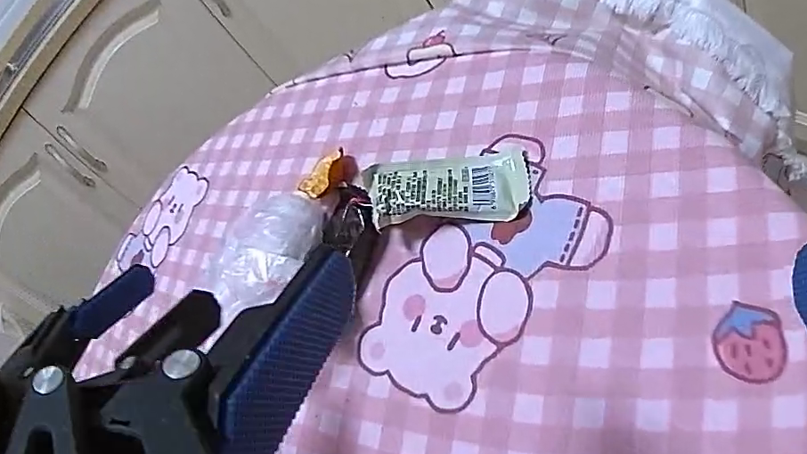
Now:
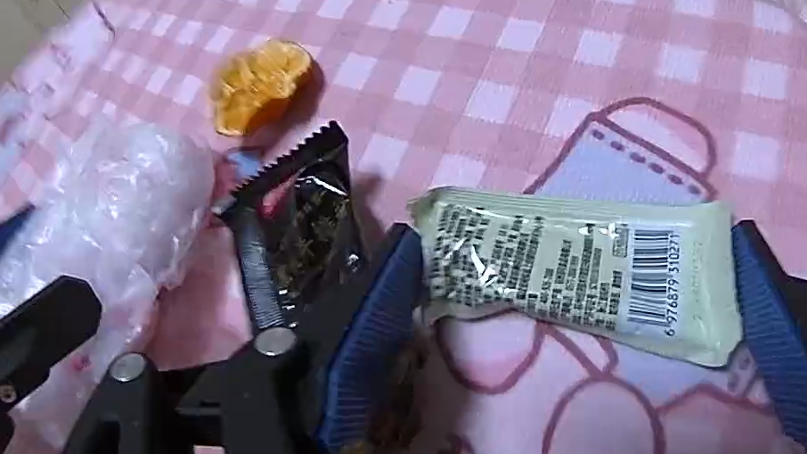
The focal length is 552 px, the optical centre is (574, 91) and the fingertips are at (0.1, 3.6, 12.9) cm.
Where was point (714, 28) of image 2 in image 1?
[542, 86]
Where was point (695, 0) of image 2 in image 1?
[532, 74]
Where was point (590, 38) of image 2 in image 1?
[481, 111]
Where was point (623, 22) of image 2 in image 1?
[497, 98]
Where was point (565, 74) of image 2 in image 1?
[469, 133]
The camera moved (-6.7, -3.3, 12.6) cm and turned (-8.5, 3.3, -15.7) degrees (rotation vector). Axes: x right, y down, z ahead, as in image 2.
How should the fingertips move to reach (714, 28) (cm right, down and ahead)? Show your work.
Same point in image 1: (542, 86)
Lens distortion: small
With the camera's turn undone = (542, 86) rotated by (8.5, -3.3, 15.7) degrees = (524, -9)
Shift in x = 524 - 714 = -190 px
Pixels from centre = 524 - 574 = -50 px
Depth = (focal length * move right - pixels from centre * move ahead) / shift = (552 * (-6.7) - (-50) * 12.6) / (-190) = (-3698.4 - (-630)) / (-190) = -3068.4 / (-190) = 16.1 cm
Right of the camera = (x - centre x) * depth / focal length = (714 - 574) * 16.1 / 552 = 4.1 cm
Down from the camera = (y - centre y) * depth / focal length = (28 - 91) * 16.1 / 552 = -1.8 cm
From the fingertips = (right, down, depth) - fingertips = (4.1, -1.8, 16.1) - (0.1, 3.6, 12.9) = (4.0, -5.4, 3.2) cm
Between the fingers? no
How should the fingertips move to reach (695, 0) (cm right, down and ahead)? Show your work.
Same point in image 1: (532, 74)
Lens distortion: small
With the camera's turn undone = (532, 74) rotated by (8.5, -3.3, 15.7) degrees = (517, -24)
Shift in x = 517 - 695 = -178 px
Pixels from centre = 517 - 574 = -57 px
Depth = (focal length * move right - pixels from centre * move ahead) / shift = (552 * (-6.7) - (-57) * 12.6) / (-178) = (-3698.4 - (-718.2)) / (-178) = -2980.2 / (-178) = 16.7 cm
Right of the camera = (x - centre x) * depth / focal length = (695 - 574) * 16.7 / 552 = 3.7 cm
Down from the camera = (y - centre y) * depth / focal length = (0 - 91) * 16.7 / 552 = -2.8 cm
From the fingertips = (right, down, depth) - fingertips = (3.7, -2.8, 16.7) - (0.1, 3.6, 12.9) = (3.6, -6.4, 3.8) cm
Between the fingers? no
